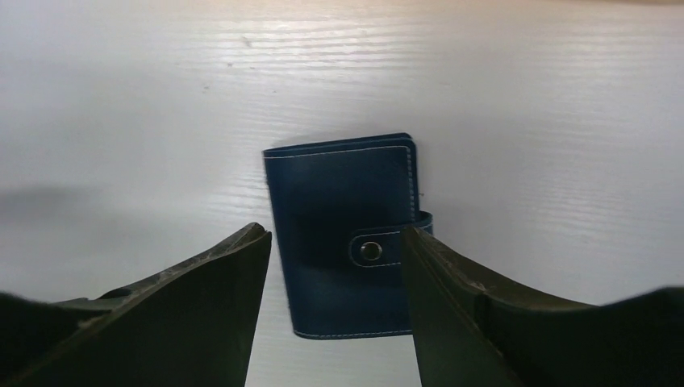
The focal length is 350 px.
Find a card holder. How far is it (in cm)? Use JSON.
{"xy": [342, 210], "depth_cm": 17.5}
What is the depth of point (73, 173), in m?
0.201
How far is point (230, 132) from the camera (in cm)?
18.7
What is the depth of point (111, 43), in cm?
18.1
